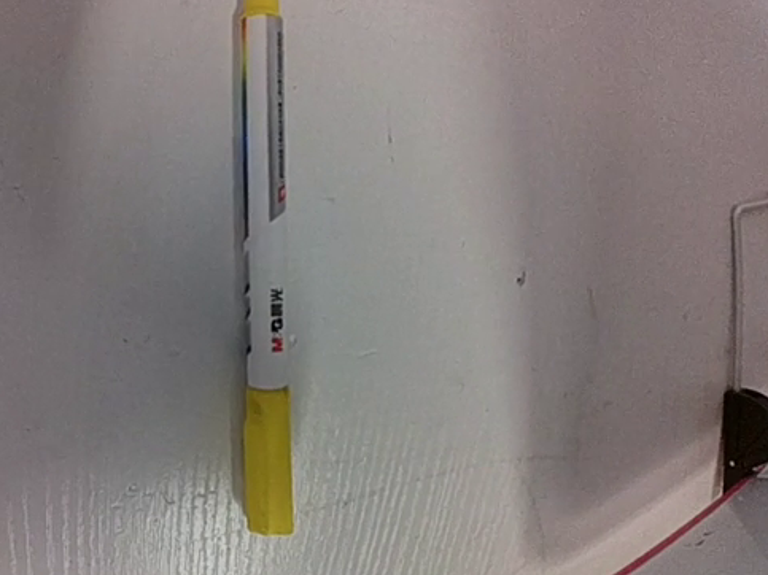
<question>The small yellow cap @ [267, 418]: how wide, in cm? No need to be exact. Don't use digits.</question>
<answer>One centimetre.</answer>
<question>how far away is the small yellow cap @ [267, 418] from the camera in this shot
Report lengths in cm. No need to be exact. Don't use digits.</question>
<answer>Thirteen centimetres.</answer>
